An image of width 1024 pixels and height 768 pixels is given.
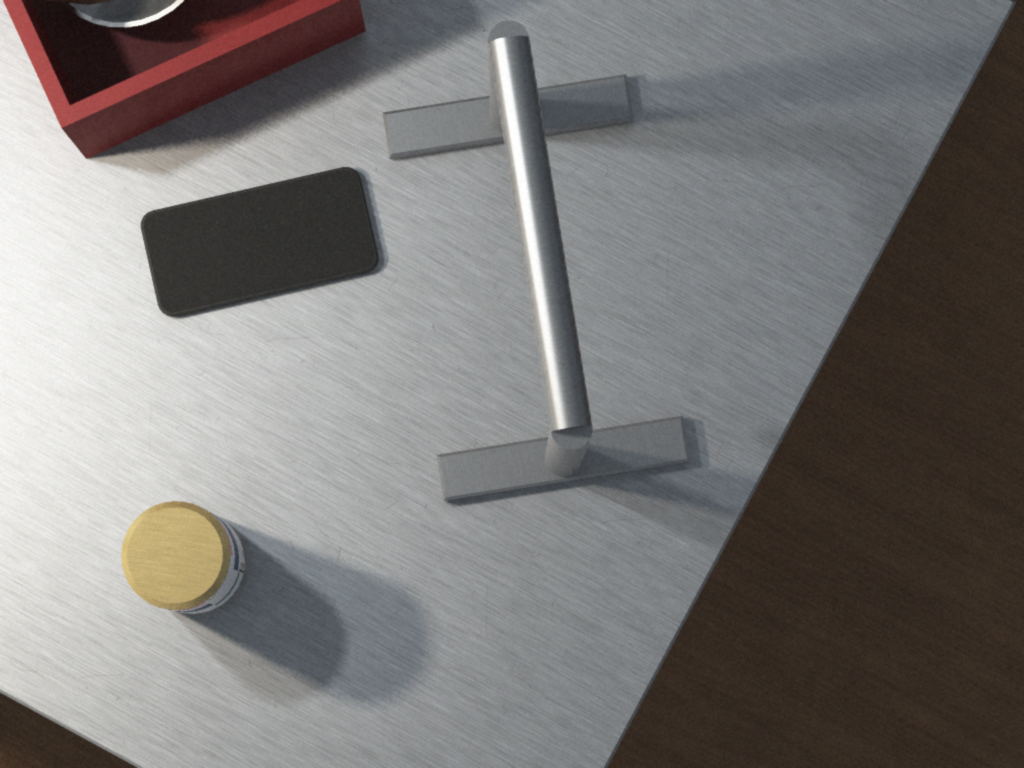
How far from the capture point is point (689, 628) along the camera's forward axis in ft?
8.85

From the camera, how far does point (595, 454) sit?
2.08 metres

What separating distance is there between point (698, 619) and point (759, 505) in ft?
0.35

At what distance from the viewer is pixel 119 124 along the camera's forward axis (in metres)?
2.06

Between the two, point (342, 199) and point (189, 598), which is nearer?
point (189, 598)

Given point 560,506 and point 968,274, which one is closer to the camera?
point 560,506

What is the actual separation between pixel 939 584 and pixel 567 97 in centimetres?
76.5

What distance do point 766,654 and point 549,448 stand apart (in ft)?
2.65

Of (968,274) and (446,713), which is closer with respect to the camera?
(446,713)

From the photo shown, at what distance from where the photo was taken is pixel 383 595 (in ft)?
6.84

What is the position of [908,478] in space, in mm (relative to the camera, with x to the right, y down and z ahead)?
(331, 79, 2710)

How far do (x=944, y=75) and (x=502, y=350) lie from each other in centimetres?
33.9

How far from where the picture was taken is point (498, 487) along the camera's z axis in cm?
208.0

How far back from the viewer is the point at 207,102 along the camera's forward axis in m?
2.11

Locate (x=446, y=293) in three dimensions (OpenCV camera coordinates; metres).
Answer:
(-0.042, -0.059, 2.103)

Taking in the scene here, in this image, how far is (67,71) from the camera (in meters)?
2.11

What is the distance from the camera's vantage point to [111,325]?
2.10 meters
